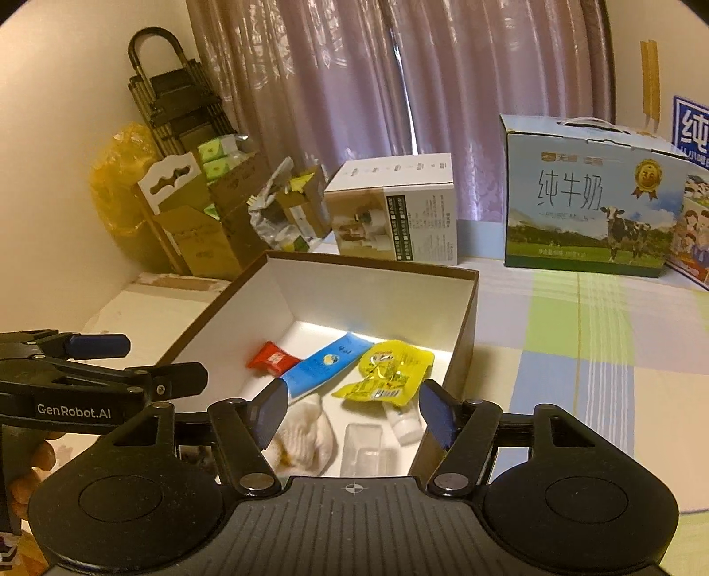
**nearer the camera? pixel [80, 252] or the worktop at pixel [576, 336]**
the worktop at pixel [576, 336]

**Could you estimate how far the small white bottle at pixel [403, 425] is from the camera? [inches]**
about 11.4 inches

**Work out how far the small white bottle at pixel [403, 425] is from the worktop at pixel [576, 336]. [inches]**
about 9.2 inches

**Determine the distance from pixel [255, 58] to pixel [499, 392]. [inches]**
about 66.8 inches

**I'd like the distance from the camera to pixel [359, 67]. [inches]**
about 44.7 inches

